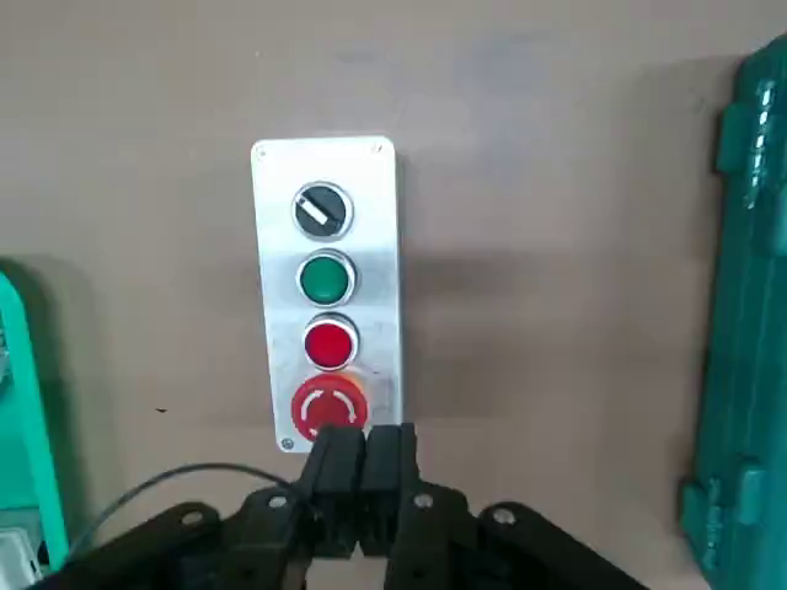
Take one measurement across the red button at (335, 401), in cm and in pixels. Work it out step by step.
True size ≈ 3.7 cm
Edge pixels: (292, 413), (363, 394)
Apparent size = √((363 - 292)² + (413 - 394)²) = 73 px
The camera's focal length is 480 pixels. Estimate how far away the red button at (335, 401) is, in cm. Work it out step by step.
Depth = focal length × true size / apparent size = 480 × 3.7 / 73 = 24.3 cm
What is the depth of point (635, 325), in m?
0.315
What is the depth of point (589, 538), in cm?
35.2
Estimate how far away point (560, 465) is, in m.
0.339
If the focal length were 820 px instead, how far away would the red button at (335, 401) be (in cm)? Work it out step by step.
Depth = focal length × true size / apparent size = 820 × 3.7 / 73 = 41.6 cm
